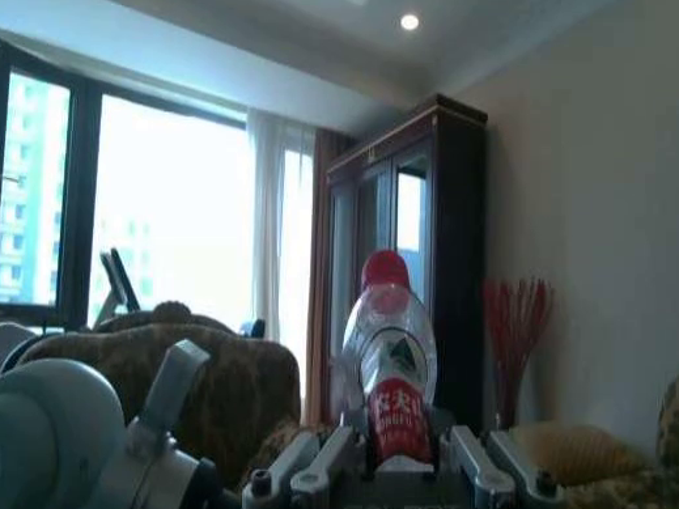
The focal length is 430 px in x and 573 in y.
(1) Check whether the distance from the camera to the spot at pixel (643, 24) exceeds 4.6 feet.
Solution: yes
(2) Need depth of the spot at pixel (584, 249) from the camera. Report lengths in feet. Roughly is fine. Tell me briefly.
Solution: I'd estimate 7 feet.
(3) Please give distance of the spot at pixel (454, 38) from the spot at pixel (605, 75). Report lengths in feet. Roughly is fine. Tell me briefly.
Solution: 4 feet
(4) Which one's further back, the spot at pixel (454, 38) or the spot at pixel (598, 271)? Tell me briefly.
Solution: The spot at pixel (454, 38) is deeper.
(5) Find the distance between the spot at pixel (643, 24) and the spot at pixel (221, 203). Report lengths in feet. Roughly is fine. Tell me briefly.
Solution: About 11 feet, straight-line.
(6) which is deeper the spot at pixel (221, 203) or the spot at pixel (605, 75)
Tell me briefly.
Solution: I think the spot at pixel (221, 203).
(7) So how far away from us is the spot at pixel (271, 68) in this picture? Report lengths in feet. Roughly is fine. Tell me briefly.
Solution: About 10 feet from the camera.
